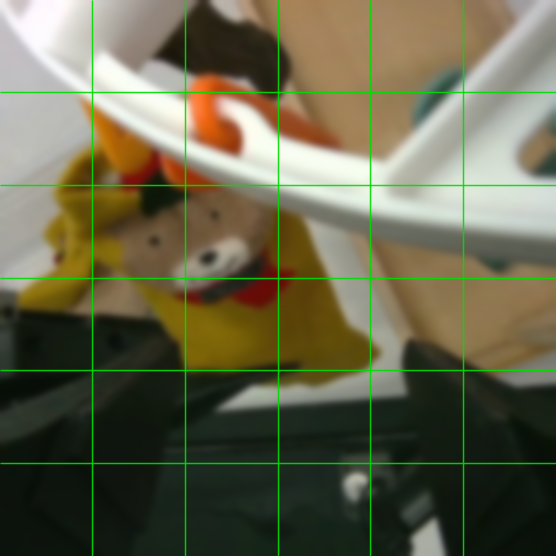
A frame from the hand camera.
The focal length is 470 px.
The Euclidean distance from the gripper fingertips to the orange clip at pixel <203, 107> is 8 centimetres.
